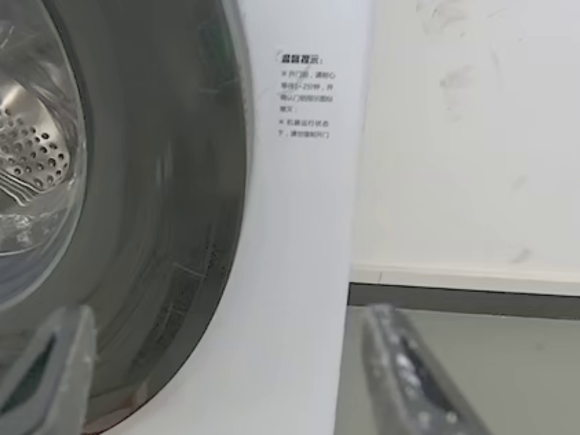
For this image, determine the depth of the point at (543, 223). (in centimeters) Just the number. 107.8
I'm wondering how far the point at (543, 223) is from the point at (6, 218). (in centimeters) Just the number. 83.8
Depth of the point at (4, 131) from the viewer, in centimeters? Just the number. 46.4
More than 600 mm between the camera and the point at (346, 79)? No.
